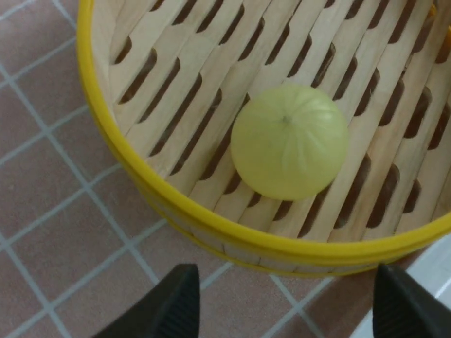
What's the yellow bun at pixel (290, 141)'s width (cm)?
5.8 cm
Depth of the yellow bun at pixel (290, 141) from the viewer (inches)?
7.5 in
